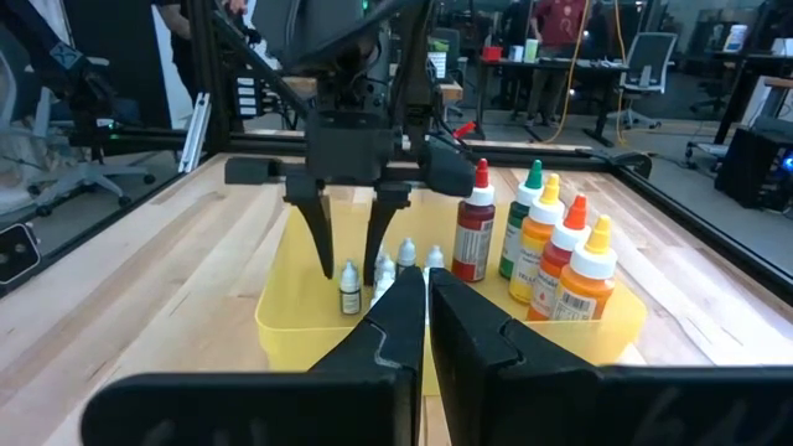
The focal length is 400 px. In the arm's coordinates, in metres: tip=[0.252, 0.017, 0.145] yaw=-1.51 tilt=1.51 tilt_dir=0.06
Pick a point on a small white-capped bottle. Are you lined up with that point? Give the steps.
Small white-capped bottle: at (348, 284)
Going straight down, the gripper lands: below the image
Offset right in the image ≈ -0.047 m
Offset up in the image ≈ 0.193 m
Image right, in the arm's axes = (cos(yaw), sin(yaw)) = (cos(-1.51), sin(-1.51)) = (0.061, -0.998)
Image up, in the arm's axes = (-sin(yaw), cos(yaw)) = (0.998, 0.061)
Move = offset right × image right + offset up × image up = -0.047 × (0.061, -0.998) + 0.193 × (0.998, 0.061) = (0.190, 0.059) m
Target = tip + move = (0.252, 0.017) + (0.190, 0.059) = (0.442, 0.076) m
Length of the move = √(0.190² + 0.059²) = 0.199 m
Lined up (within 0.02 m)? 0.199 ≥ 0.02, so no
